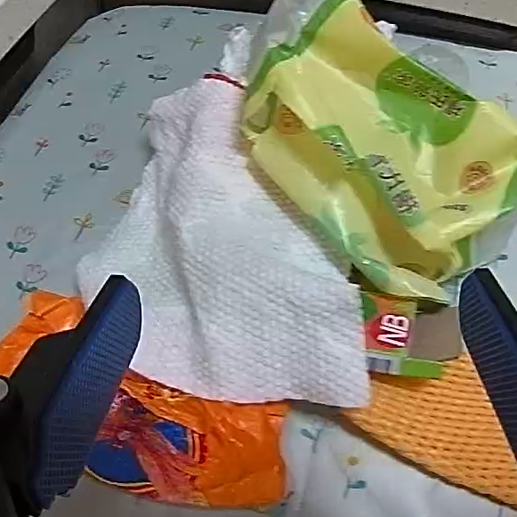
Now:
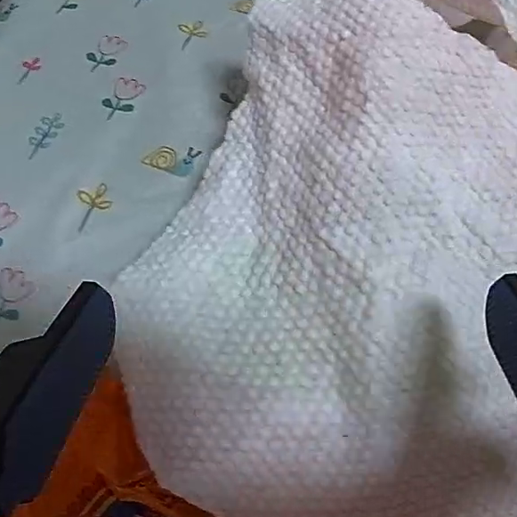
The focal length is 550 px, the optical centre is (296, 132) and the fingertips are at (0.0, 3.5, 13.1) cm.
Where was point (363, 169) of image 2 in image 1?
[189, 179]
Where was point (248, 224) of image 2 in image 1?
[151, 223]
